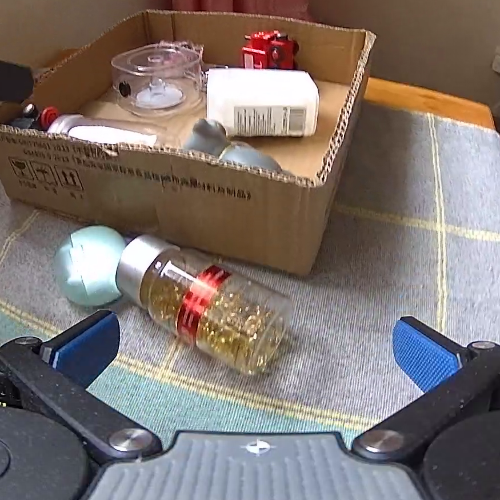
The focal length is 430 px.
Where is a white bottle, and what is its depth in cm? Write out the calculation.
Location: (251, 100)
Opposite edges: (206, 102), (318, 102)
Size in the image = 318 - 206 = 112 px
Physical size ≈ 8.3 cm
Distance from the camera = focal length * physical size / size in the image = 430 * 8.3 / 112 = 31.9 cm
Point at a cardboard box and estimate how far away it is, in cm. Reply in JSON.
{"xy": [260, 216], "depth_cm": 23.0}
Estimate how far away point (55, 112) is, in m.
0.30
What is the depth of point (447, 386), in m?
0.07
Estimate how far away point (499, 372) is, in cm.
7.5
